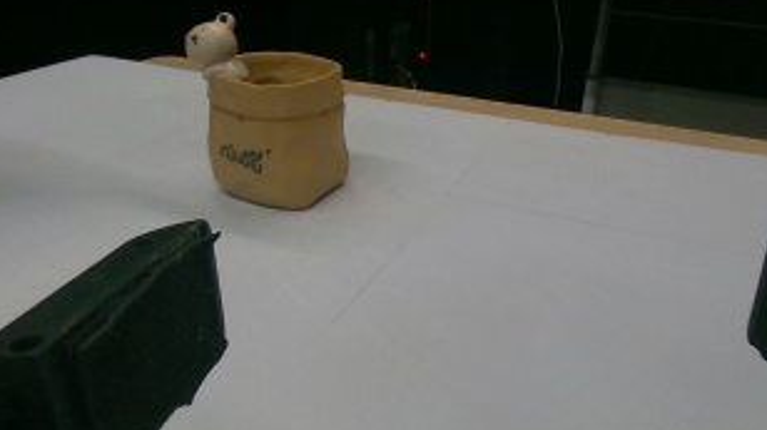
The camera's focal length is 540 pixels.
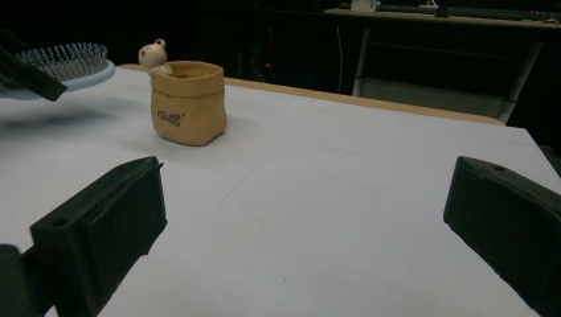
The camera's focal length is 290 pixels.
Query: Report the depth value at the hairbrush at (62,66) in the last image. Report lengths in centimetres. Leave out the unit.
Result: 34.7
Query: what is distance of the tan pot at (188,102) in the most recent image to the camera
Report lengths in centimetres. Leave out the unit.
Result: 29.1
